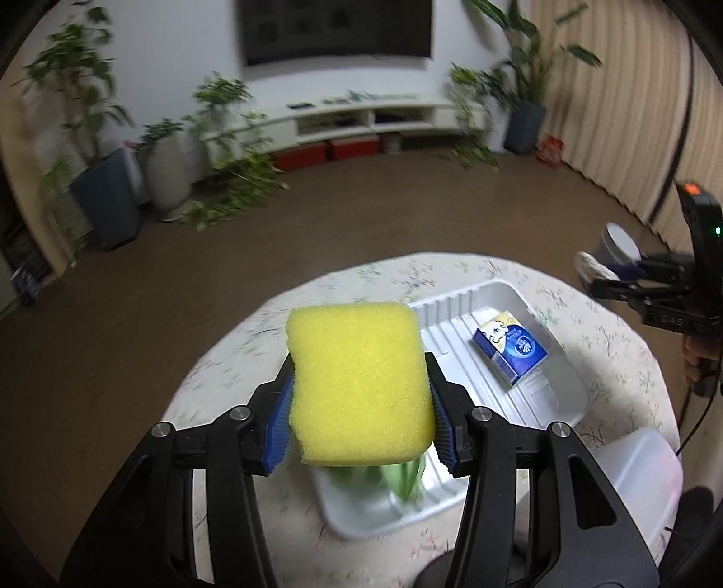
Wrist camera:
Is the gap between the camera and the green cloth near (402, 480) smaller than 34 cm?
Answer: yes
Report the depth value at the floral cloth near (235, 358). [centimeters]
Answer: ~28 cm
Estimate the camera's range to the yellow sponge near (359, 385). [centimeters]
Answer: ~10 cm
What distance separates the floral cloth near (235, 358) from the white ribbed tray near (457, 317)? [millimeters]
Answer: ~254 mm
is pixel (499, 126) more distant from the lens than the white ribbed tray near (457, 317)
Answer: yes
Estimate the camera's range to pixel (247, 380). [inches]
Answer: ~10 in
